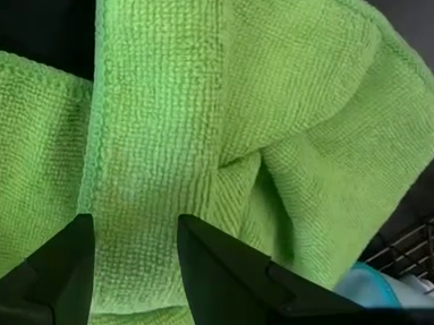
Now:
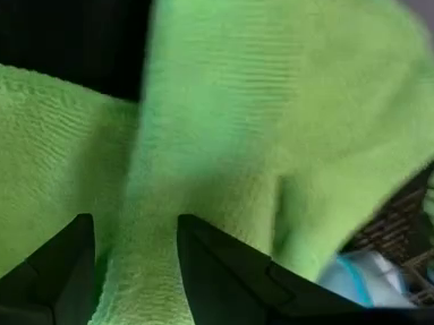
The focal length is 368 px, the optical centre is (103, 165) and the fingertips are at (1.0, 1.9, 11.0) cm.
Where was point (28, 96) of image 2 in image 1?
[10, 77]
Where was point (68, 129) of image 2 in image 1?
[47, 108]
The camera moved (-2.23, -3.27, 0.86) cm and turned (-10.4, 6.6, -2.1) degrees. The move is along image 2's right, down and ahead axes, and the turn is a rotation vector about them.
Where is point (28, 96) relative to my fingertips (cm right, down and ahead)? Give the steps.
Match in image 1: (10, 77)
Lens distortion: small
Corrected for the turn = (10, 77) rotated by (10.4, -6.6, 2.1) degrees = (-40, -7)
Parallax in y = -7 - 96 = -103 px
Pixels from centre = -7 - 165 = -172 px
Depth = (focal length * move down - pixels from centre * move ahead) / parallax = (368 * (-3.27) - (-172) * 0.86) / (-103) = (-1203.36 - (-147.92)) / (-103) = -1055.44 / (-103) = 10.2 cm
Right of the camera = (x - centre x) * depth / focal length = (28 - 103) * 10.2 / 368 = -2.1 cm
Down from the camera = (y - centre y) * depth / focal length = (96 - 165) * 10.2 / 368 = -1.9 cm
Offset = (right, down, depth) - fingertips = (-2.1, -1.9, 10.2) - (1.0, 1.9, 11.0) = (-3.1, -3.8, -0.8) cm
Is that point where the fingertips would close? no
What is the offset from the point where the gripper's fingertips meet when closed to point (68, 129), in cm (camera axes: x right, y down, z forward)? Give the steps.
Match in image 1: (47, 108)
Lens distortion: small
Corrected for the turn = (47, 108) rotated by (10.4, -6.6, 2.1) degrees = (2, 31)
Parallax in y = 31 - 129 = -98 px
Pixels from centre = 31 - 165 = -134 px
Depth = (focal length * move down - pixels from centre * move ahead) / parallax = (368 * (-3.27) - (-134) * 0.86) / (-98) = (-1203.36 - (-115.24)) / (-98) = -1088.12 / (-98) = 11.1 cm
Right of the camera = (x - centre x) * depth / focal length = (68 - 103) * 11.1 / 368 = -1.1 cm
Down from the camera = (y - centre y) * depth / focal length = (129 - 165) * 11.1 / 368 = -1.1 cm
Offset = (right, down, depth) - fingertips = (-1.1, -1.1, 11.1) - (1.0, 1.9, 11.0) = (-2.1, -3.0, 0.1) cm
Is that point where the fingertips would close? no
